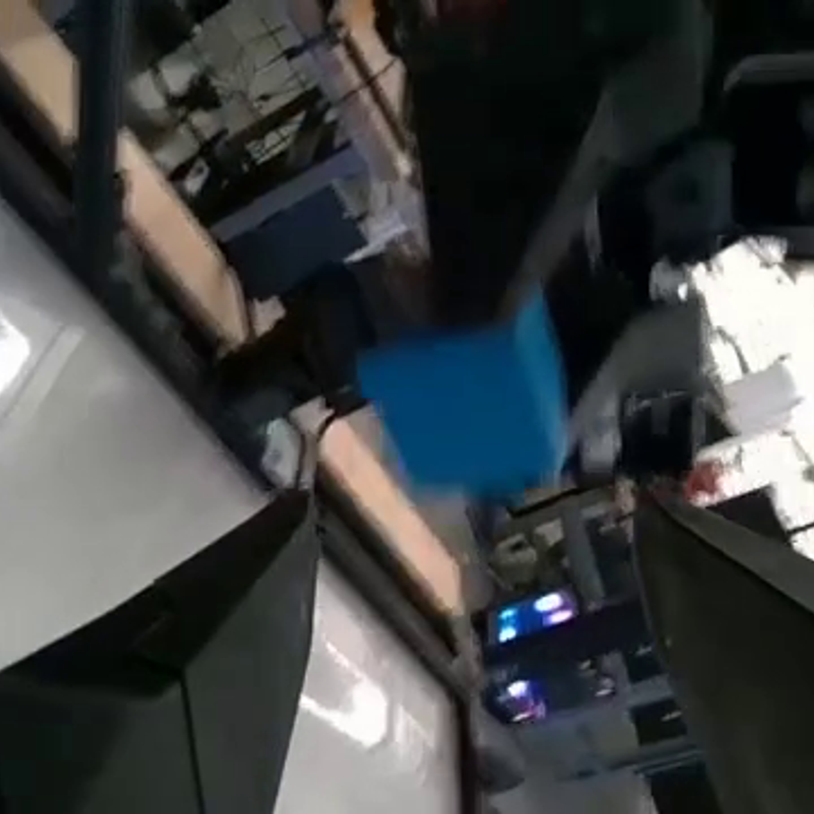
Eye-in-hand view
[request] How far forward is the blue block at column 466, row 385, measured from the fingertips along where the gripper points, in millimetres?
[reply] Projected onto the approach axis, the distance from the fingertips to the blue block at column 466, row 385 comes to 23 mm.
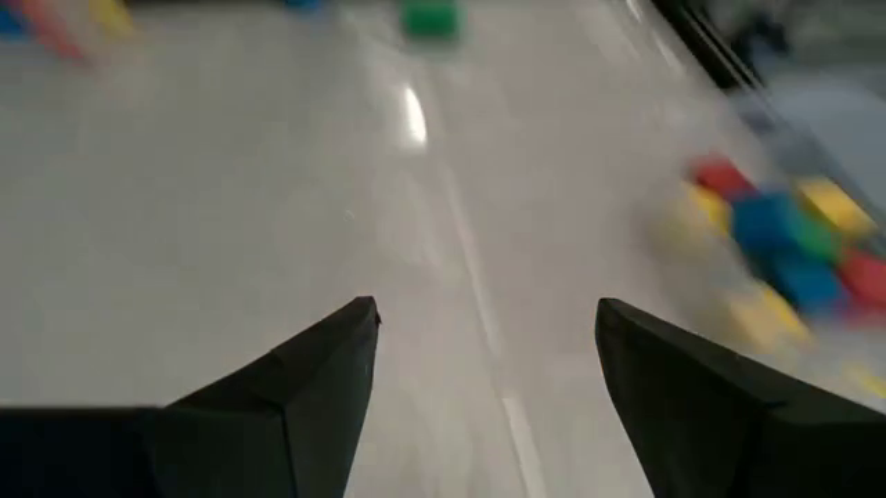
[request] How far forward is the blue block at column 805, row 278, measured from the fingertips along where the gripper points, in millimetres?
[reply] Projected onto the approach axis, the distance from the fingertips to the blue block at column 805, row 278 comes to 142 mm.
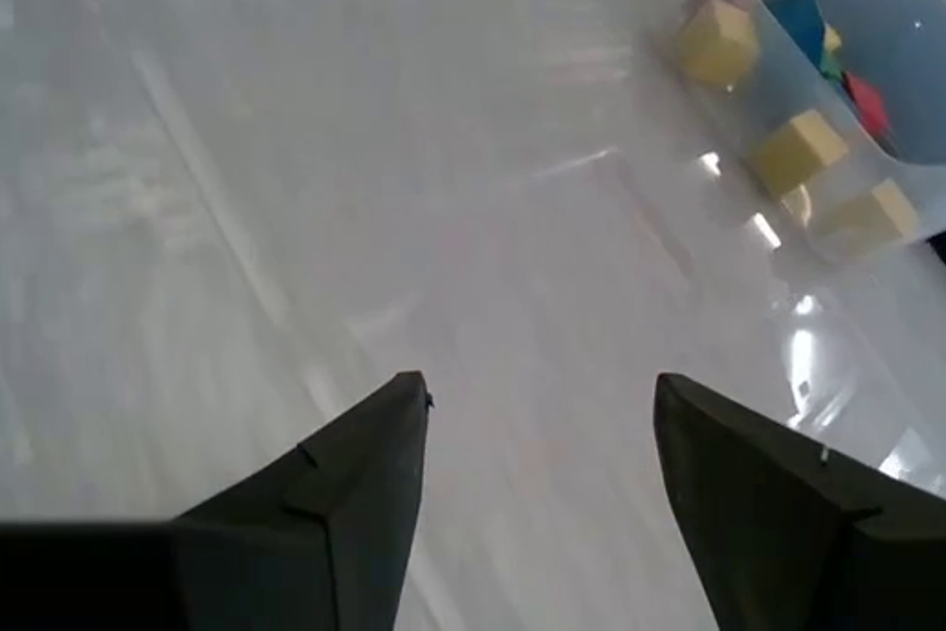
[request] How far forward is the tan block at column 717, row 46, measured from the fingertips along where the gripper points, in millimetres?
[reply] Projected onto the approach axis, the distance from the fingertips to the tan block at column 717, row 46 comes to 248 mm.
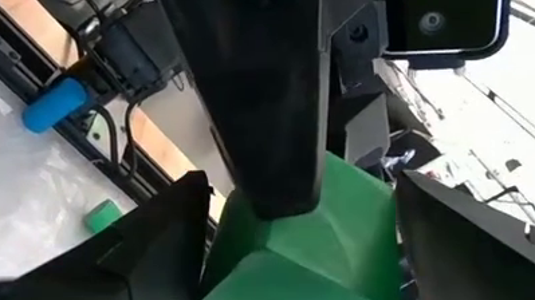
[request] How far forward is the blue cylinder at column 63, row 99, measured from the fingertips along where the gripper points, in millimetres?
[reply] Projected onto the approach axis, the distance from the fingertips to the blue cylinder at column 63, row 99 comes to 317 mm.
